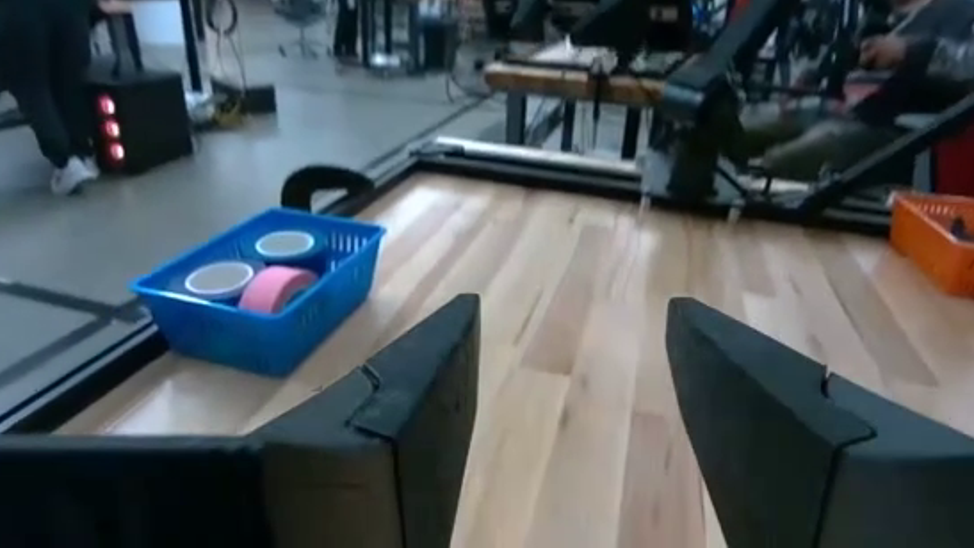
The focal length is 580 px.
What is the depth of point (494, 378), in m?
0.400
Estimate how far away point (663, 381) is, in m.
0.408
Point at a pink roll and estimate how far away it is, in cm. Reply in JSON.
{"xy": [280, 287], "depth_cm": 37.2}
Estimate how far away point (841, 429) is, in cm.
6.1
